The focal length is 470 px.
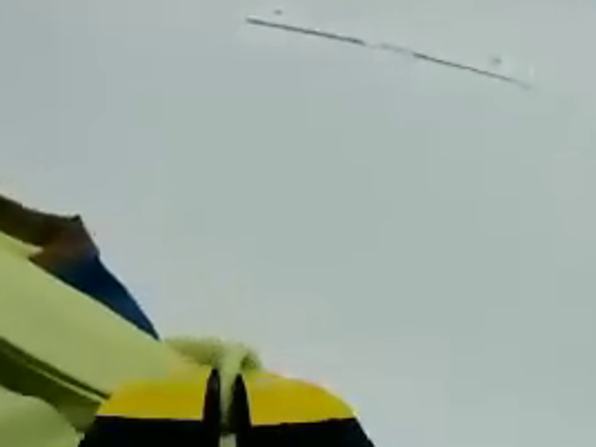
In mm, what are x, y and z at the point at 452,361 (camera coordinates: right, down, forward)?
(66, 59, 185)

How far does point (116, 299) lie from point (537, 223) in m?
0.225

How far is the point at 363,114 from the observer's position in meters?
0.324

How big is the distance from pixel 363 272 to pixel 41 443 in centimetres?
15.5

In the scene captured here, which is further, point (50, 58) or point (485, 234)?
point (50, 58)

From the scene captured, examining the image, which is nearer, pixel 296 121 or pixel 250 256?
pixel 250 256

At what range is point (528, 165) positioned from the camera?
0.942 feet

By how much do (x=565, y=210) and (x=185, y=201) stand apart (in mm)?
227

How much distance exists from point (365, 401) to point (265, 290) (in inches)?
2.68

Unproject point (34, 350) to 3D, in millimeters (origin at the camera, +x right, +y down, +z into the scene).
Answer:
(-87, 46, 137)

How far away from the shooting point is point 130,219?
0.775 ft

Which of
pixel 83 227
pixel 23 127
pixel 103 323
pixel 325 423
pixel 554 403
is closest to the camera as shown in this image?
pixel 325 423

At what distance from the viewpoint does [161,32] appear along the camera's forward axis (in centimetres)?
42.6

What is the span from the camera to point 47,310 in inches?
5.76

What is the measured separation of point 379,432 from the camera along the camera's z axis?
162 mm

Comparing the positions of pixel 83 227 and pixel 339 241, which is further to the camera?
pixel 339 241

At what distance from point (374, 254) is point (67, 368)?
148 millimetres

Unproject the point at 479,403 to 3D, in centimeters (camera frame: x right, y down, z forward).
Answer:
(7.4, 7.3, 17.0)

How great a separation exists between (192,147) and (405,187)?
0.132 m

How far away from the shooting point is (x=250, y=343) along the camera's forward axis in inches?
7.40

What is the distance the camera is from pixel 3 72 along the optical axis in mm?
363

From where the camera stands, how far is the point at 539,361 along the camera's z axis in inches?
7.22

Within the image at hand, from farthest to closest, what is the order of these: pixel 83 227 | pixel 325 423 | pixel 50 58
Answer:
pixel 50 58 → pixel 83 227 → pixel 325 423
